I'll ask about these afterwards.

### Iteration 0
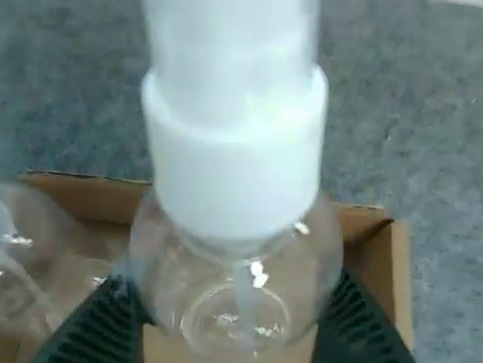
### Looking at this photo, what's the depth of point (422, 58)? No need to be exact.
24 cm

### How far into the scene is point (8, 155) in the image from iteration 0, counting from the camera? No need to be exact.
23 cm


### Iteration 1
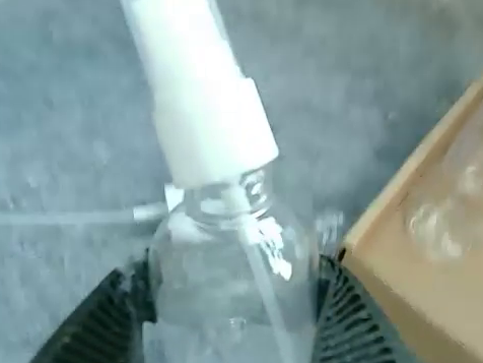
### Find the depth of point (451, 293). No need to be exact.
23 cm

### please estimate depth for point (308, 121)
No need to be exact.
29 cm

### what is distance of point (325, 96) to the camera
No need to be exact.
30 cm

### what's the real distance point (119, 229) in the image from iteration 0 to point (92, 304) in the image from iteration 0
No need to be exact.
11 cm

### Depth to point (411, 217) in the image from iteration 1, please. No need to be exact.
25 cm

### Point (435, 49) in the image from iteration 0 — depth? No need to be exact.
25 cm

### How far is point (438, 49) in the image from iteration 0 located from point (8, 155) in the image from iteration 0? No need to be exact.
23 cm

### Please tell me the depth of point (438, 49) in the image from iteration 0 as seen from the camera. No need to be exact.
24 cm

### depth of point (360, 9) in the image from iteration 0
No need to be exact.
26 cm

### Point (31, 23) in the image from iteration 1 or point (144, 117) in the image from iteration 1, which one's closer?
point (144, 117) in the image from iteration 1

